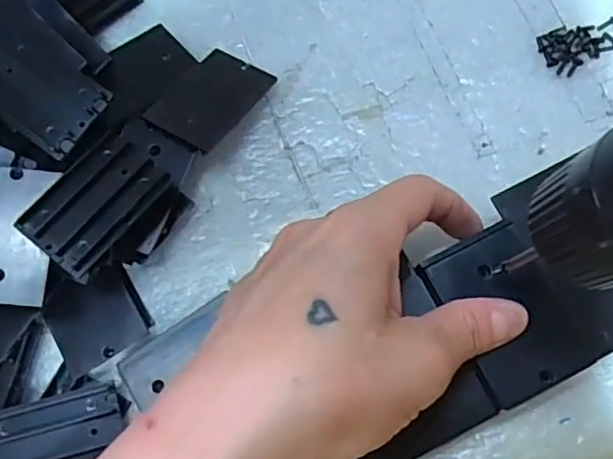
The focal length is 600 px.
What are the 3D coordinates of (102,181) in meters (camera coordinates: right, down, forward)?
(-0.082, -0.019, 0.241)

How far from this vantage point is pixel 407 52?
0.928 ft

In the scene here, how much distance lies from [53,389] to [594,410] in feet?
0.711

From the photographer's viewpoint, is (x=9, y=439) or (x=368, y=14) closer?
(x=9, y=439)

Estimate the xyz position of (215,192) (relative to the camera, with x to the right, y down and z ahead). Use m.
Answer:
(-0.042, -0.017, 0.273)

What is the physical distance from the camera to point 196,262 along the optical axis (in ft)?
0.865

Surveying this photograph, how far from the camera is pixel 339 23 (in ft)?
0.956

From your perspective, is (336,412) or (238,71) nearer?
(336,412)

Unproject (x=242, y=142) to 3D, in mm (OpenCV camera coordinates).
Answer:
(-30, -40, 277)

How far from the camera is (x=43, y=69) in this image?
0.834 ft

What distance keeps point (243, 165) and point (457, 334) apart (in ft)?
0.429

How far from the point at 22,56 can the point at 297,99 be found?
121mm

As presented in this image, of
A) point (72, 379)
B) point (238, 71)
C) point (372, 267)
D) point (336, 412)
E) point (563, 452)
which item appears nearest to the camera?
point (336, 412)

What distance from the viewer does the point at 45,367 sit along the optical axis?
0.254 metres

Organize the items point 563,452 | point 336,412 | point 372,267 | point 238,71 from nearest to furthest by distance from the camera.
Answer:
point 336,412 → point 372,267 → point 563,452 → point 238,71

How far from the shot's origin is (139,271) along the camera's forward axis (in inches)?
10.48

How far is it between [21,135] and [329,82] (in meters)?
0.138

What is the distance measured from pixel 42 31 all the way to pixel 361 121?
14.5 cm

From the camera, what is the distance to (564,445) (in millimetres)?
227

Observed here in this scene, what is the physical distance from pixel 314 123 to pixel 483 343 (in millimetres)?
129

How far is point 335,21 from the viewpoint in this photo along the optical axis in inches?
11.50

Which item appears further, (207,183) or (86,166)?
(207,183)

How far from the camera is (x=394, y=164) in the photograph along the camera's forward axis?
0.268m
